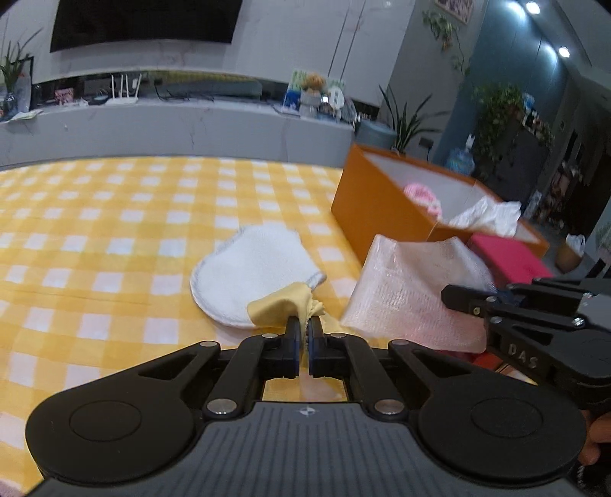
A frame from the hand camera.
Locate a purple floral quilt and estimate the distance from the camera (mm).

I don't see any purple floral quilt in this image.

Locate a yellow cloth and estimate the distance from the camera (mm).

x=279, y=308, 147 millimetres

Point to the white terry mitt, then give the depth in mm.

x=248, y=272, 274 millimetres

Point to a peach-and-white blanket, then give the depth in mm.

I can't see the peach-and-white blanket here.

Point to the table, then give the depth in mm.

x=96, y=237, 263 millimetres

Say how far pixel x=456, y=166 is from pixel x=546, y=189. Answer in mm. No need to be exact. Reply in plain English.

Close to 2385 millimetres.

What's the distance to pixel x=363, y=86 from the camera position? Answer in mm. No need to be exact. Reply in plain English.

The depth is 1765 millimetres.

